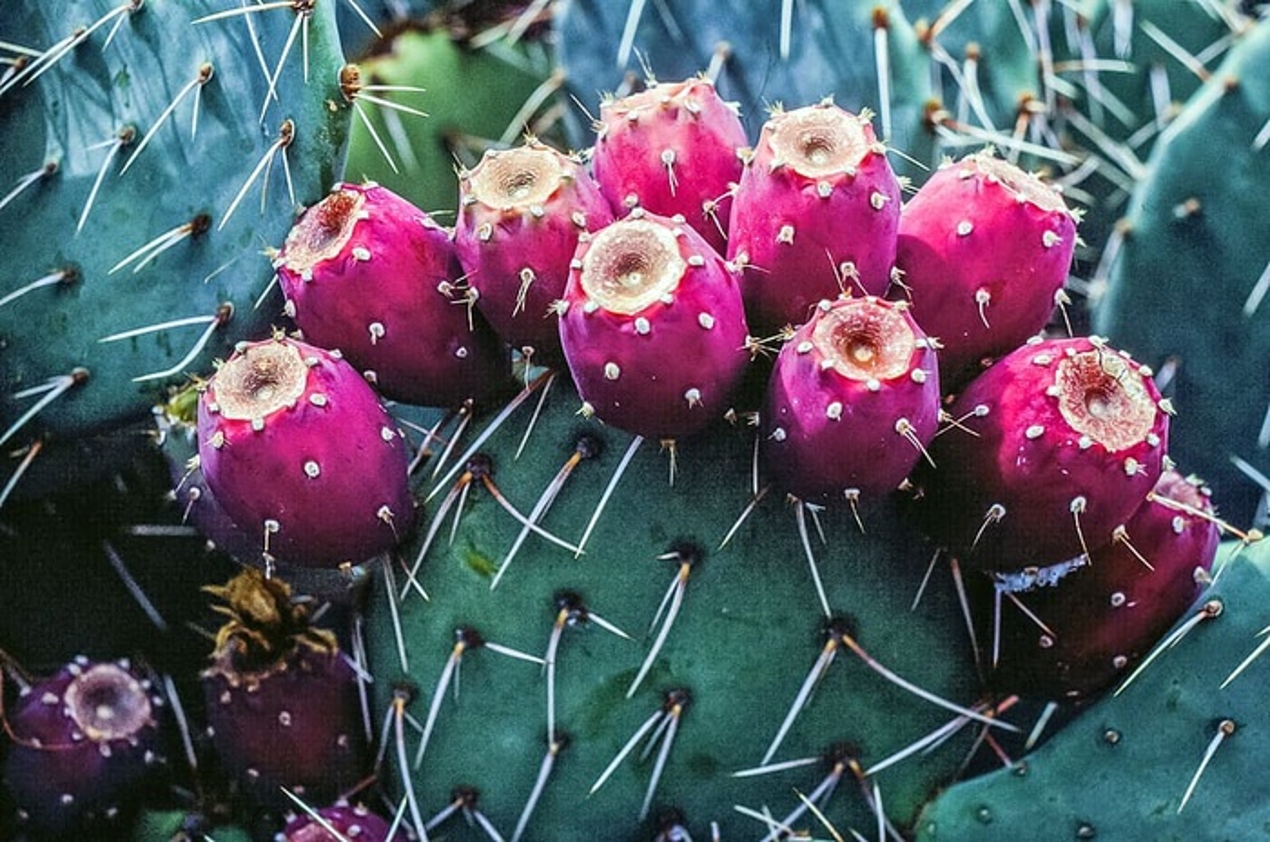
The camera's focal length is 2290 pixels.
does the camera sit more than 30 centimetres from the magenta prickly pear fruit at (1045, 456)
yes
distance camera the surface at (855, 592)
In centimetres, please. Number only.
57.0
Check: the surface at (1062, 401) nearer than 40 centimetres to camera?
no
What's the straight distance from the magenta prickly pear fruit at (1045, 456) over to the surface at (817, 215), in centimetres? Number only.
7.6
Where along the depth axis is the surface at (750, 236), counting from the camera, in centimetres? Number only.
53.6
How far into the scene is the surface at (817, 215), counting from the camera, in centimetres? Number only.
52.4
